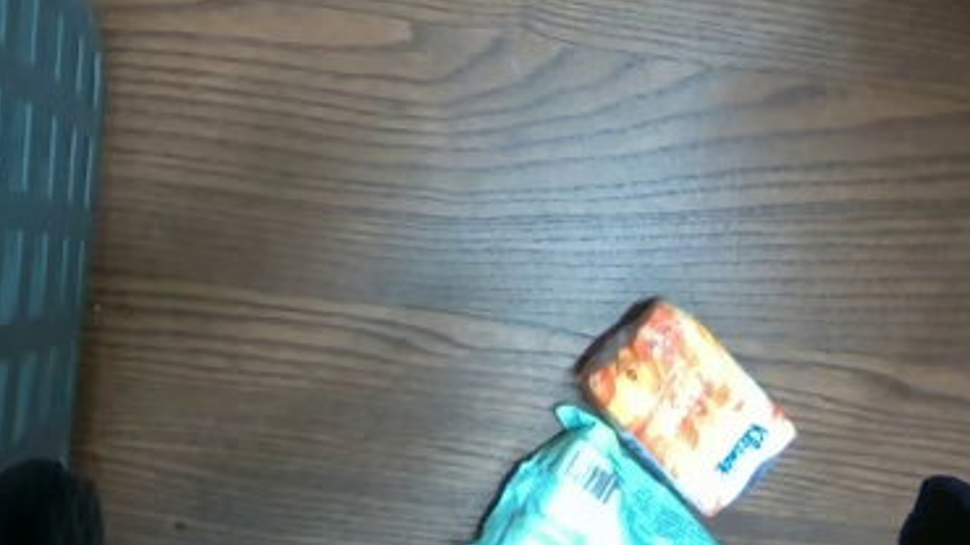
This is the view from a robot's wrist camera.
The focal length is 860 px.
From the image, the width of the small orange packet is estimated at 5.1 cm.
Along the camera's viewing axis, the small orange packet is 33.8 cm out.
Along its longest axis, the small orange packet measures 8.1 cm.
